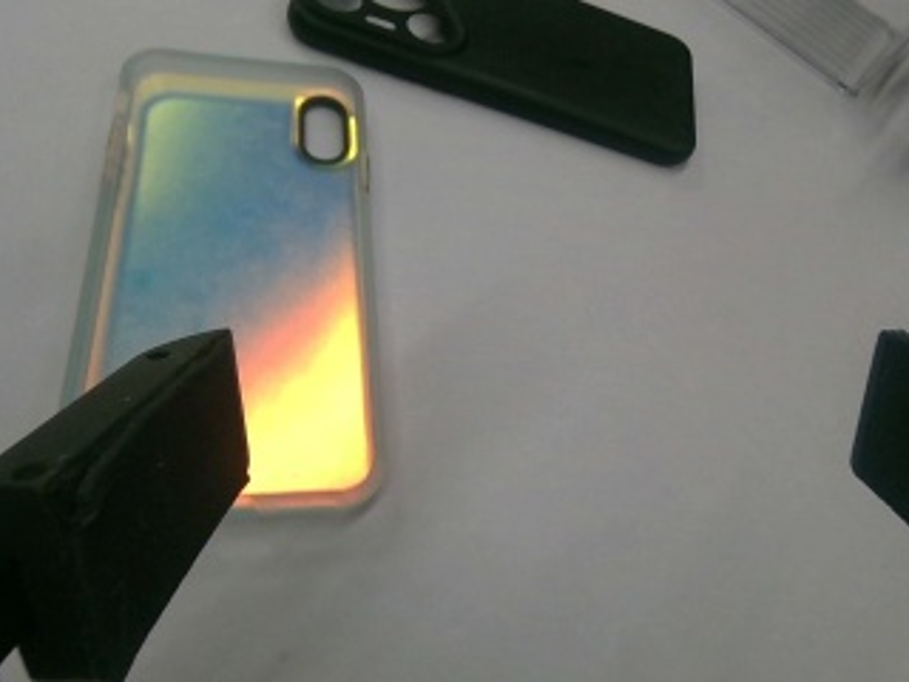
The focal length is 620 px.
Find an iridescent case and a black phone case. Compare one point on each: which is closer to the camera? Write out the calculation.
Iridescent case: at (228, 248), depth: about 18.0 cm
Black phone case: at (552, 61), depth: about 24.5 cm
Depths: 18.0 < 24.5
Closer to the camera: iridescent case
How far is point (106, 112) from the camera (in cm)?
19.0
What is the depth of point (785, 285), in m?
0.24
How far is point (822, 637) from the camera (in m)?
0.17
